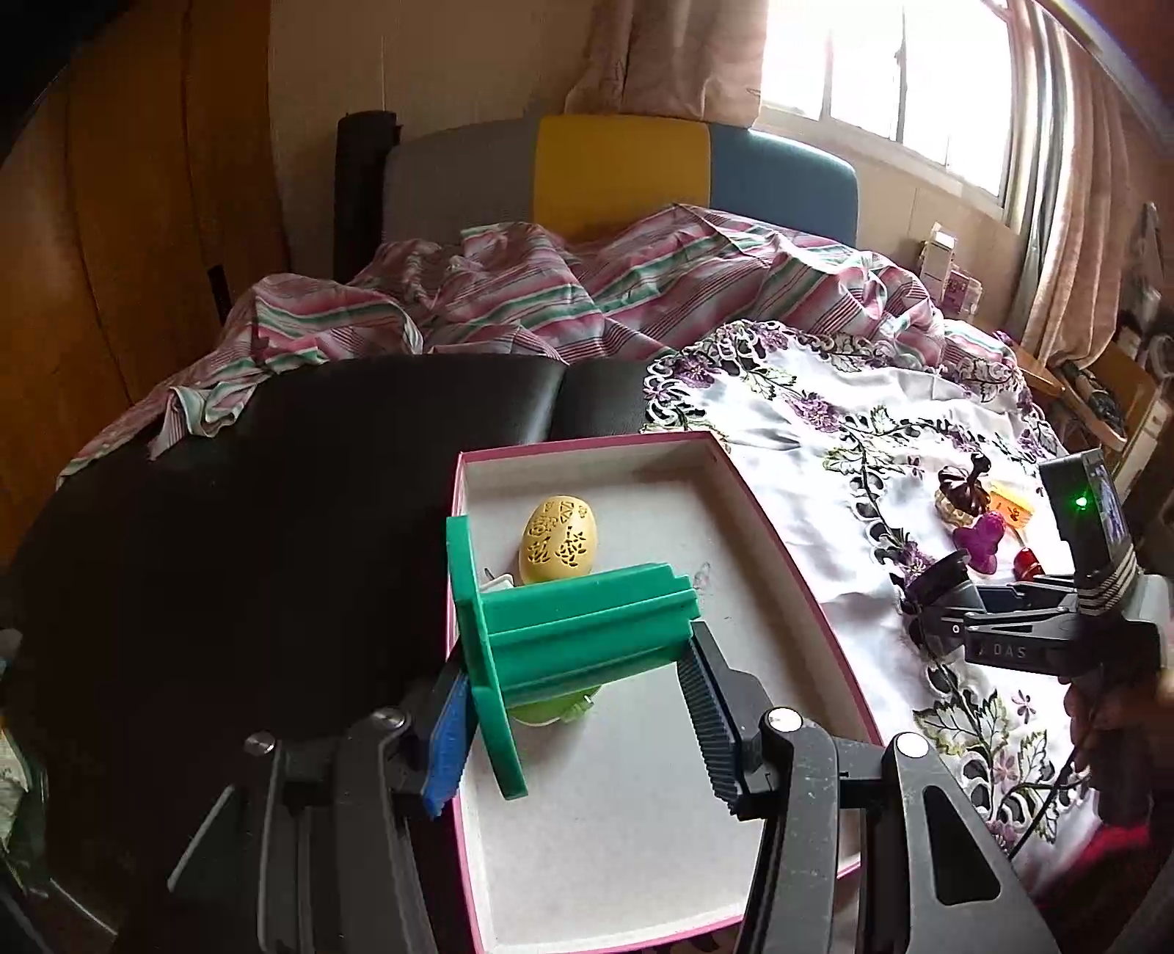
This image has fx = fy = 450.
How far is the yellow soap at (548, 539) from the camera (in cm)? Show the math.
Actual span: about 4.2 cm
Edge pixels: (522, 539), (596, 539)
Apparent span = 596 - 522 = 74 px
Distance = focal length * actual span / apparent span = 450 * 4.2 / 74 = 25.5 cm
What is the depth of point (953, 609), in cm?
20.6
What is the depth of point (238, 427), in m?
0.410
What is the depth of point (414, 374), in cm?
47.1
